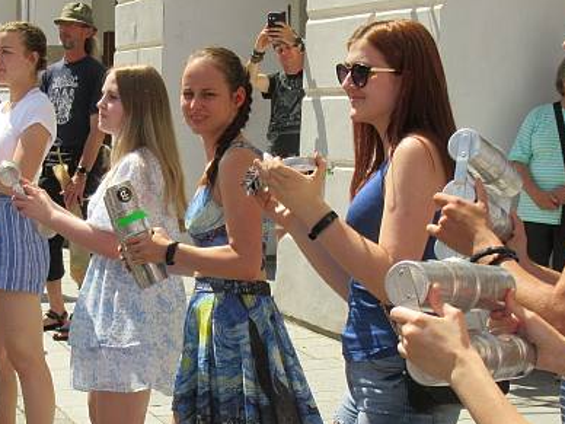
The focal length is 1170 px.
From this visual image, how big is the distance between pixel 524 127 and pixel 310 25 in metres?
2.16

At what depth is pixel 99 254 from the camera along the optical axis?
3932mm

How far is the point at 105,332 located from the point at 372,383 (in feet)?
4.97

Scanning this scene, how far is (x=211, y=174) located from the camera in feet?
11.8

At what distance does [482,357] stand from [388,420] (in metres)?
0.93

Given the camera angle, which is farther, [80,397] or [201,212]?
[80,397]

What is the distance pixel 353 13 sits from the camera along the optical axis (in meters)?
8.31

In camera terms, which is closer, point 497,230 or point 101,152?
point 497,230

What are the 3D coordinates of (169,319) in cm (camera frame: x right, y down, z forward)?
(-40, 38, 409)

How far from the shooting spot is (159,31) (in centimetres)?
1144

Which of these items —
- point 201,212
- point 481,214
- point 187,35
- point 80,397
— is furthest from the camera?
point 187,35

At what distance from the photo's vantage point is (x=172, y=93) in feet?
36.8

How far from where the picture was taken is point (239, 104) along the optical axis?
11.9 feet

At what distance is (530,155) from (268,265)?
14.9 feet

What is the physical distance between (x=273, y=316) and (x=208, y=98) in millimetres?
693

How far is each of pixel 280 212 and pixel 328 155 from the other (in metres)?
5.57

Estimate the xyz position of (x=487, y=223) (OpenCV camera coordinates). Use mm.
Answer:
(390, 23, 2277)

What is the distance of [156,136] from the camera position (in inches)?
160

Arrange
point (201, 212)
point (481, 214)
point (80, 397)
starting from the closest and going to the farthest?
point (481, 214) < point (201, 212) < point (80, 397)

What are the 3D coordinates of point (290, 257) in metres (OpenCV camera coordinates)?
(0.06, 0.33, 8.69)

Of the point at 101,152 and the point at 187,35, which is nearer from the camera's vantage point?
the point at 101,152

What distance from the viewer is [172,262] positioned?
3.52 m

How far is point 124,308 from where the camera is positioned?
13.3 feet
